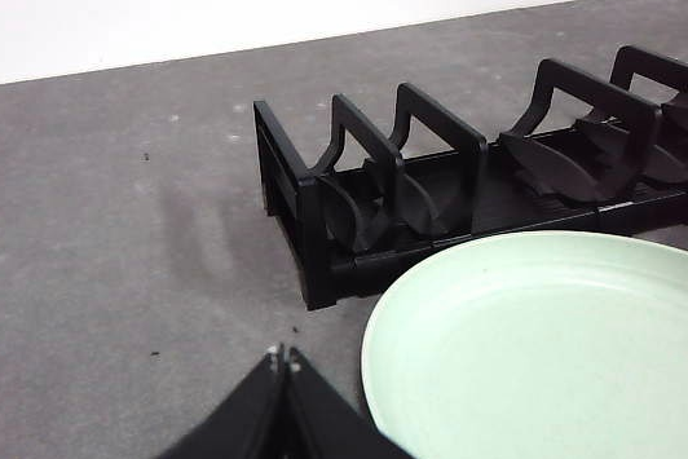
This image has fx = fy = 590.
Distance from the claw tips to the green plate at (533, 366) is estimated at 0.192 m.
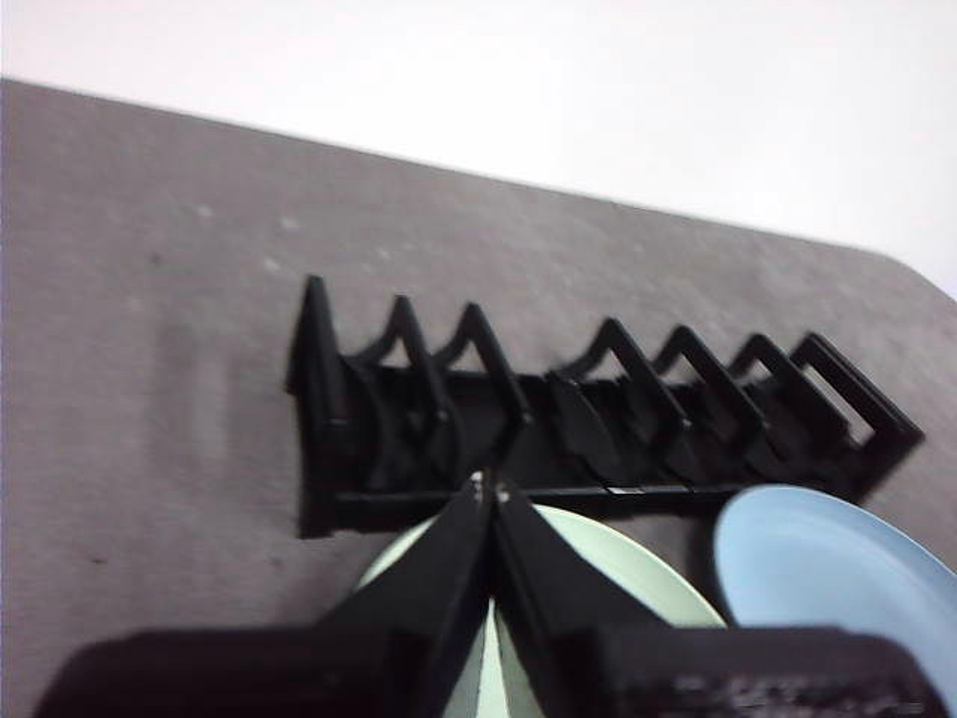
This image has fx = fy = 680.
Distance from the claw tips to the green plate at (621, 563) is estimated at 0.262 m.
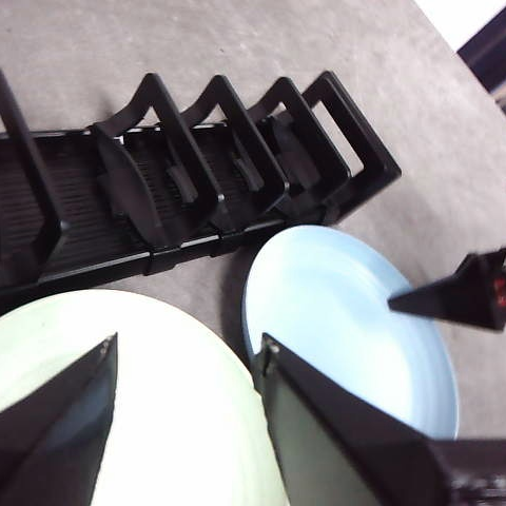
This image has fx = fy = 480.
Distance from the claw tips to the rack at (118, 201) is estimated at 0.227 m.
